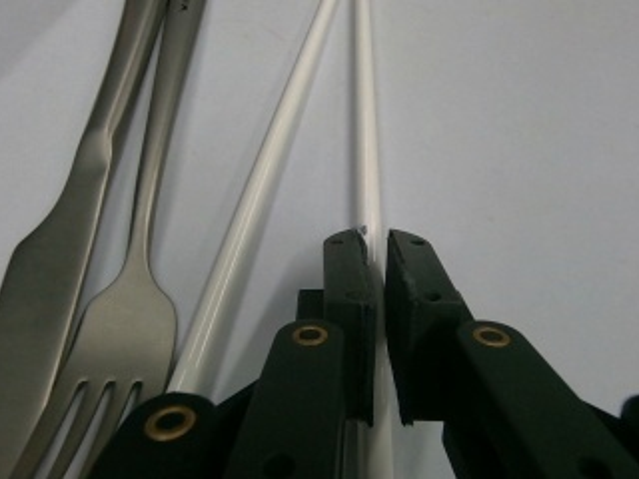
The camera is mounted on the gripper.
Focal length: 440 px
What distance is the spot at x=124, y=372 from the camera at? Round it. ~10 cm
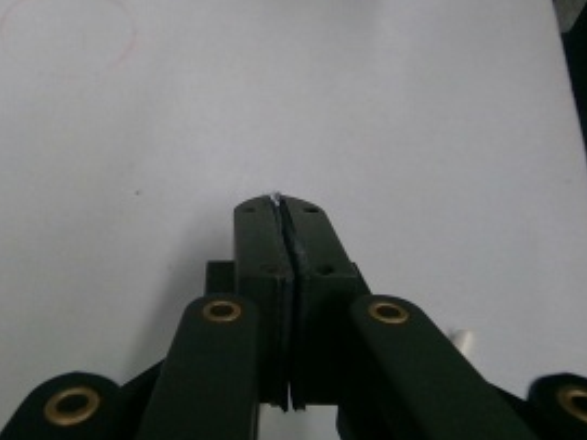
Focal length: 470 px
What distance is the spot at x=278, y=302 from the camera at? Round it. ~8 cm
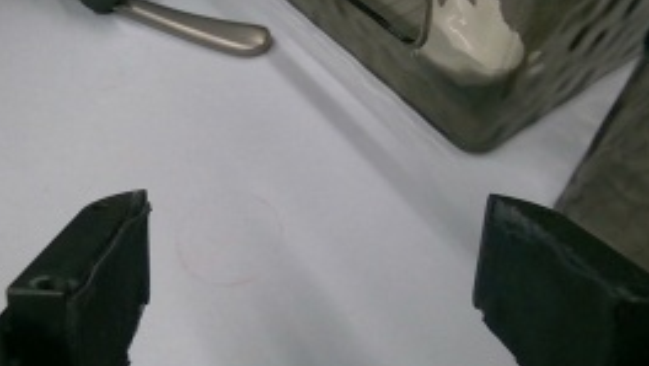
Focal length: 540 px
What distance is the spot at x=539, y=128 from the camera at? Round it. ~22 cm
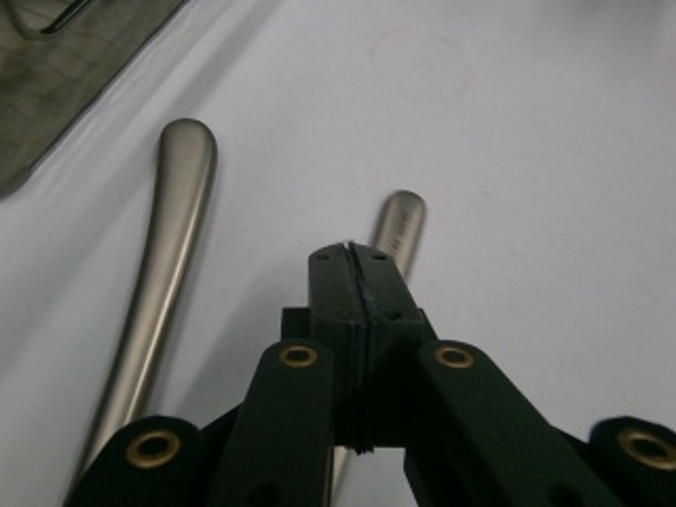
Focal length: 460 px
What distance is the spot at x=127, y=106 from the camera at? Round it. ~15 cm
